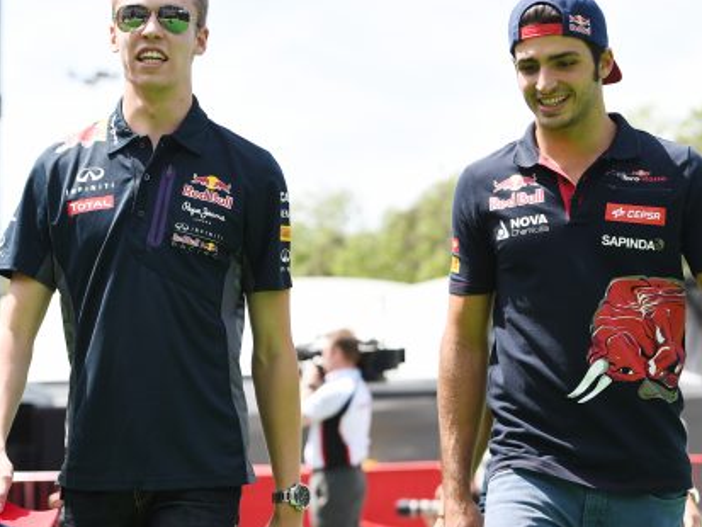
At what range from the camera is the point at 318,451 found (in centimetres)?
1105

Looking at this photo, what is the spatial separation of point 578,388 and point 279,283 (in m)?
0.88

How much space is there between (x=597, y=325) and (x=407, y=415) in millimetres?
16625

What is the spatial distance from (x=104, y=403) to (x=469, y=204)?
1.28m

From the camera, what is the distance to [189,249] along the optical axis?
3.86 m

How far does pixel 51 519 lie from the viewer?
3.81m

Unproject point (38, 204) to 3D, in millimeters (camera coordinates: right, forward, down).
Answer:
(-789, 3997, -148)

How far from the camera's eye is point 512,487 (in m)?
4.34

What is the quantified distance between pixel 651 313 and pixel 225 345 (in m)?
1.19

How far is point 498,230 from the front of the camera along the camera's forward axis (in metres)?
4.43

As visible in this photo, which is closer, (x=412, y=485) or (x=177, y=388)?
(x=177, y=388)

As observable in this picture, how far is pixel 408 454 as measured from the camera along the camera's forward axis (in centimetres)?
2073

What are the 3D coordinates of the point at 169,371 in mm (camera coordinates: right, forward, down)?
(-435, 3789, 258)

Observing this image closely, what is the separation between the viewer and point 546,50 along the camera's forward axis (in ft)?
14.4

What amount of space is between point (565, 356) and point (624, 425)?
24 cm

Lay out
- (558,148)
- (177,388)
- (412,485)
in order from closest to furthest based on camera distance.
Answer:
(177,388)
(558,148)
(412,485)

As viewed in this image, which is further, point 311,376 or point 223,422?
point 311,376

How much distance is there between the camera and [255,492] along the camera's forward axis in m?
16.1

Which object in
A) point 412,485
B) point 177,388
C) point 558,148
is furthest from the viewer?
point 412,485

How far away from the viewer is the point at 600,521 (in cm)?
424

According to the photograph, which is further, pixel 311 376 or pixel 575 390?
pixel 311 376

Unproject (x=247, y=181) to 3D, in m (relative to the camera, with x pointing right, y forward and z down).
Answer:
(-0.26, 3.98, -0.21)

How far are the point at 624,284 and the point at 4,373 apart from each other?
1.65 metres
